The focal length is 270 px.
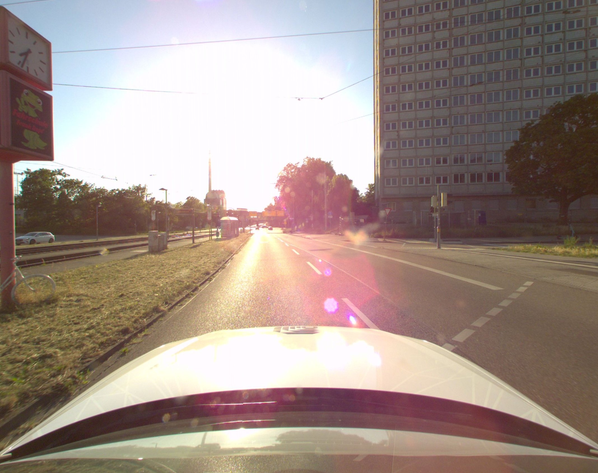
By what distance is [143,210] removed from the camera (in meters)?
75.5

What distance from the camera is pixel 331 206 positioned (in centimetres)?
4437

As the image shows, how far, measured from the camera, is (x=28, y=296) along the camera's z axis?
5325 millimetres

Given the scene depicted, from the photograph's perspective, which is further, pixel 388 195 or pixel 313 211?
pixel 313 211

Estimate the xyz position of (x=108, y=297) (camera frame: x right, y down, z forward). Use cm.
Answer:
(-416, 129, 587)

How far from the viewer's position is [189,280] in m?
7.38

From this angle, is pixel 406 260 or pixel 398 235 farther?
pixel 398 235

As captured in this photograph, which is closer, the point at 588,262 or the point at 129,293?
the point at 129,293

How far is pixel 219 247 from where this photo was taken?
19088mm

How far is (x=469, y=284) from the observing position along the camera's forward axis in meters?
6.54

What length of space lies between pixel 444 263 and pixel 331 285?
5.07m

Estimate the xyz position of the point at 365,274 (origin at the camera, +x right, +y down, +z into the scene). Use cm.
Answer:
(192, 109, 802)

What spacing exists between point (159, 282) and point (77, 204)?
231 feet

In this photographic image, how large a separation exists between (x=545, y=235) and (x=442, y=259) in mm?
18744

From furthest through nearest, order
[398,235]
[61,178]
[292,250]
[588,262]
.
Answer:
[61,178] → [398,235] → [292,250] → [588,262]

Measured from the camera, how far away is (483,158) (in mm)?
38614

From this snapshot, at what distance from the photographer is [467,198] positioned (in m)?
38.2

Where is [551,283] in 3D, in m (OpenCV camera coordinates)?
(5.74, 1.04, 6.42)

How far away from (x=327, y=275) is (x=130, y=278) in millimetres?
5914

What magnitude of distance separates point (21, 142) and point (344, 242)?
20890 millimetres

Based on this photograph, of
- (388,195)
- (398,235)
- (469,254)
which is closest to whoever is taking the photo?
(469,254)

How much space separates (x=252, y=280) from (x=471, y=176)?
4072 cm

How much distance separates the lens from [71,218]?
193ft
